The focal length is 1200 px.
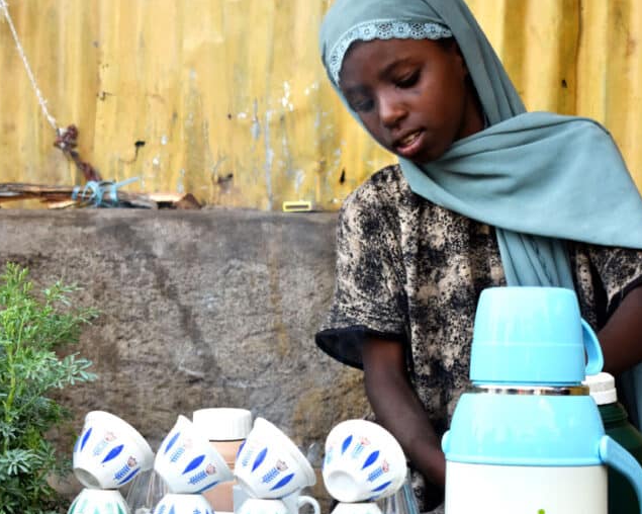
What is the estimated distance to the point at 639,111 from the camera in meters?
3.12

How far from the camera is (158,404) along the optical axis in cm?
312

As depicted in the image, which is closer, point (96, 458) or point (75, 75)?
point (96, 458)

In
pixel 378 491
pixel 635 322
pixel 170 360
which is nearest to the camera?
pixel 378 491

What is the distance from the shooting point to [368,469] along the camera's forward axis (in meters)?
1.47

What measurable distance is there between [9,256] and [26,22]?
823 millimetres

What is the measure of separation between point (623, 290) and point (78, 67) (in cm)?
186

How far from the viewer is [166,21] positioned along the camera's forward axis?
11.4ft

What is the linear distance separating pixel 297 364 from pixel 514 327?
1.77 meters

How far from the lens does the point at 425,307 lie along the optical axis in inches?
102

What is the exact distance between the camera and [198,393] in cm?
311

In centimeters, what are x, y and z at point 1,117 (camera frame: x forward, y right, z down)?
(363, -96, -42)

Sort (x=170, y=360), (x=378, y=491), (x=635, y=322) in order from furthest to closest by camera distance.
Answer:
(x=170, y=360) > (x=635, y=322) > (x=378, y=491)

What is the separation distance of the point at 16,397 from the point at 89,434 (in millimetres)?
236

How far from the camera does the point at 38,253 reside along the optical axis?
3.17m

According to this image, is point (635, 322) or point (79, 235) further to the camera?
point (79, 235)

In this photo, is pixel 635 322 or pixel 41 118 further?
pixel 41 118

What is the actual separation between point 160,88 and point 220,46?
216 millimetres

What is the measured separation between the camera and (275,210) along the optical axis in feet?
11.0

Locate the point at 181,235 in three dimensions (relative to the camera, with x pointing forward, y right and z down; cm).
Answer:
(314, -36, -6)

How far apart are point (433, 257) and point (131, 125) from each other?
125 cm

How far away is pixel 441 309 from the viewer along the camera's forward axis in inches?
101

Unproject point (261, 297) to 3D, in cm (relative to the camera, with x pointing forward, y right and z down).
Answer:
(310, -15, 11)
